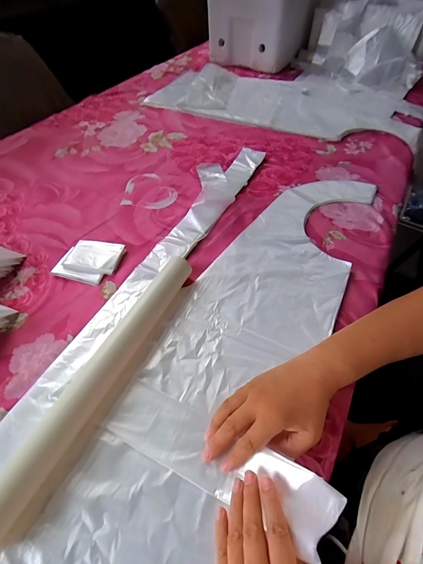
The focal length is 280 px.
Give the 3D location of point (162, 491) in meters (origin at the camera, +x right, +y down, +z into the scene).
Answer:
(-0.048, 0.209, 0.281)

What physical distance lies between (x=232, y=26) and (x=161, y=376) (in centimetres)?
105.6

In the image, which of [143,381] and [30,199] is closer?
[143,381]

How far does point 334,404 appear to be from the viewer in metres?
0.336

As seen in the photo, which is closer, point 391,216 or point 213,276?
point 213,276

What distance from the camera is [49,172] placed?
62.7 centimetres

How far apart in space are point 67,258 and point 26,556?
1.174 ft

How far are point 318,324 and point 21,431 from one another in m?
0.381

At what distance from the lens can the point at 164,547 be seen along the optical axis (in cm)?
25.5

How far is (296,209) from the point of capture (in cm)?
53.7

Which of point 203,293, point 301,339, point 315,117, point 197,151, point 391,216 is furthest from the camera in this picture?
point 315,117

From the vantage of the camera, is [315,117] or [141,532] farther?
[315,117]

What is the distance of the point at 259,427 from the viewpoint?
276mm

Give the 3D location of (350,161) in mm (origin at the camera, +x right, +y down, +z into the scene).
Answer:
(324, -280, 653)

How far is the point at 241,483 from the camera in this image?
0.870 ft

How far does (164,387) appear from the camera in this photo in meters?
0.342

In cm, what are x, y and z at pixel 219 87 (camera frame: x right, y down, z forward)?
(2.5, -59.4, 85.8)

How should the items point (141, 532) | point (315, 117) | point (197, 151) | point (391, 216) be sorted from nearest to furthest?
point (141, 532), point (391, 216), point (197, 151), point (315, 117)

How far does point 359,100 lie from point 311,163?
1.194ft

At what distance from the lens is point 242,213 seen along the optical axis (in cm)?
54.5

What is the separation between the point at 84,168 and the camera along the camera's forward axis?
0.635 metres

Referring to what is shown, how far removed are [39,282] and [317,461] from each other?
0.455 meters

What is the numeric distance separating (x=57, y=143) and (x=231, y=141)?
430mm
